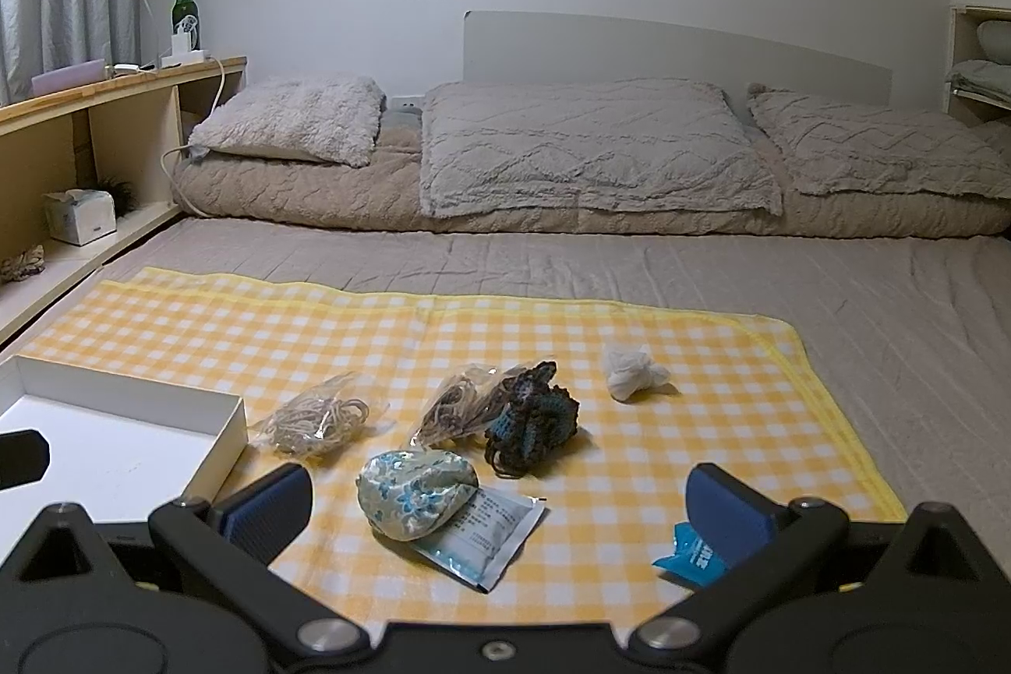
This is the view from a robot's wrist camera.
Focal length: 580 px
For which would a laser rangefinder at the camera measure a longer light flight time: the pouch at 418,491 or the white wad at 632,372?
the white wad
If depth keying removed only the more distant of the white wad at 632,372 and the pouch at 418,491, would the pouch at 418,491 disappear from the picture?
no
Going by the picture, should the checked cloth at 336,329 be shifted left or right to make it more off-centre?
left
